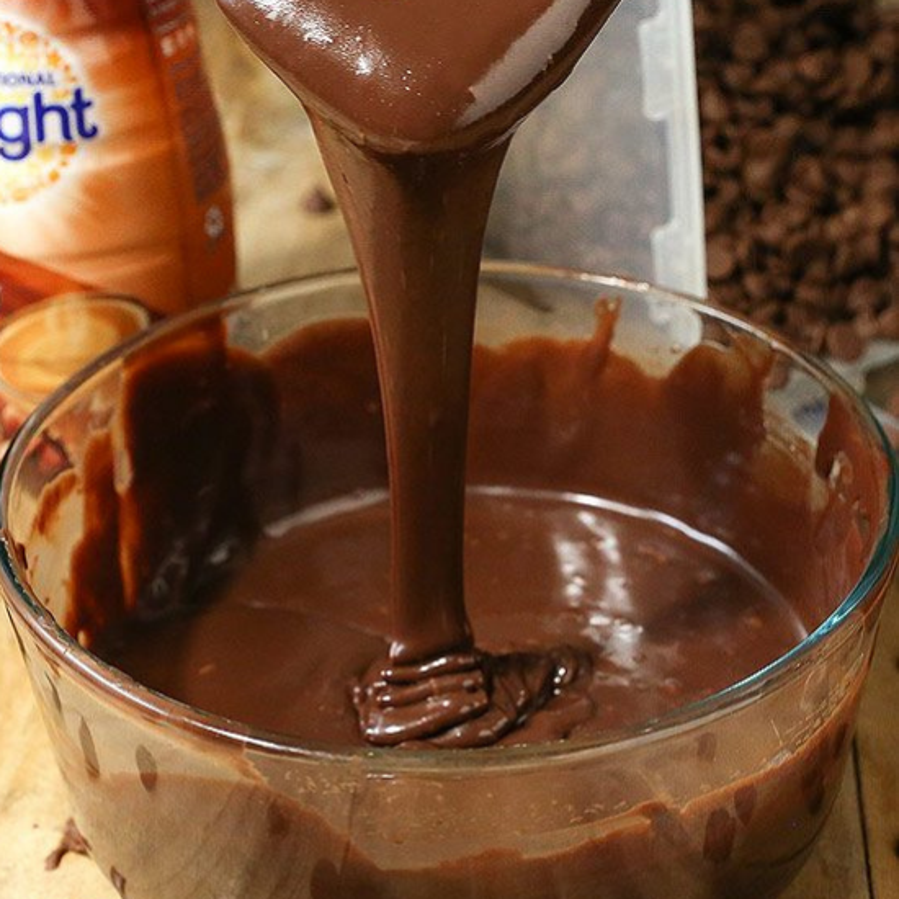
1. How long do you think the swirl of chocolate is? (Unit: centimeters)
5.0 cm
